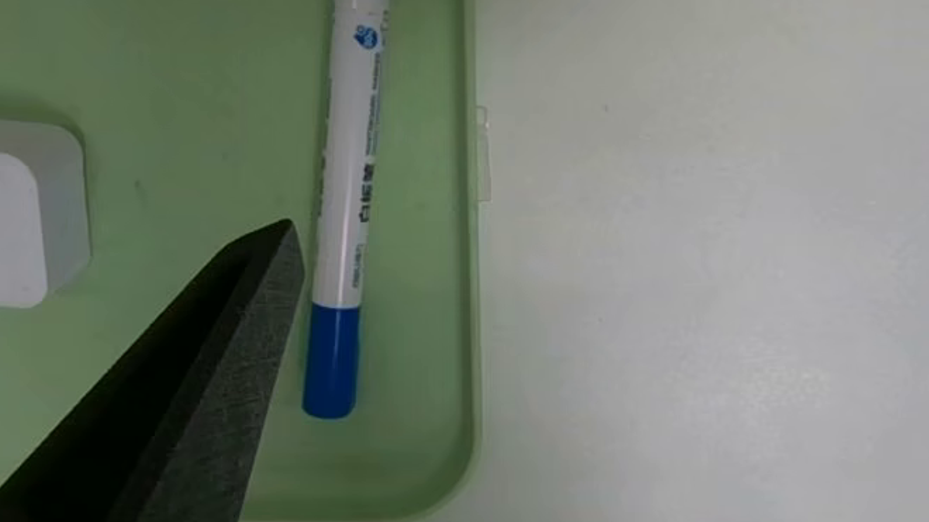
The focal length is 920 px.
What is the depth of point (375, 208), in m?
0.30
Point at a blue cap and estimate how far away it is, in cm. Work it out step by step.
Pixel: (331, 376)
Endpoints: (328, 419), (337, 308)
Apparent span = √((337 − 328)² + (419 − 308)²) = 111 px
Real span ≈ 3.8 cm
Distance = focal length × real span ÷ apparent span = 920 × 3.8 ÷ 111 = 31.5 cm
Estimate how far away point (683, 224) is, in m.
0.31
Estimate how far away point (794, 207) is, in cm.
30.8
